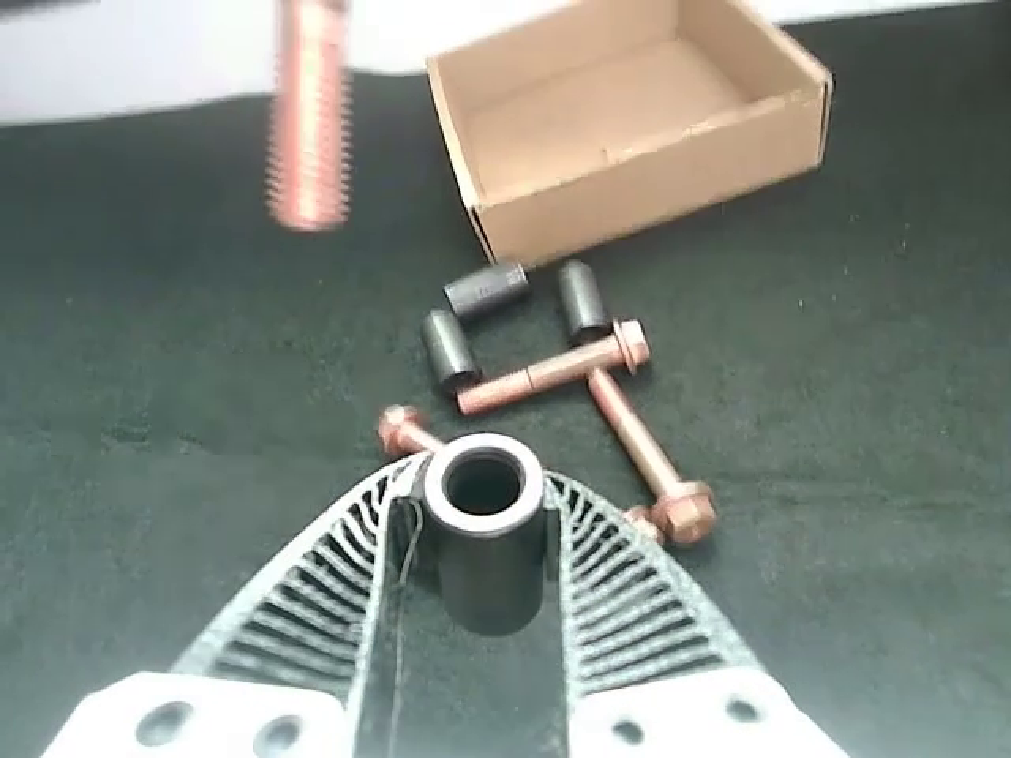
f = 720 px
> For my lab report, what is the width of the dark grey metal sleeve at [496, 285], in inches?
Just about 0.7in.
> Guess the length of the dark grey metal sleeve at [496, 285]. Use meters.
0.036m or so.
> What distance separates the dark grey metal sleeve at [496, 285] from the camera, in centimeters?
Its depth is about 31.1cm.
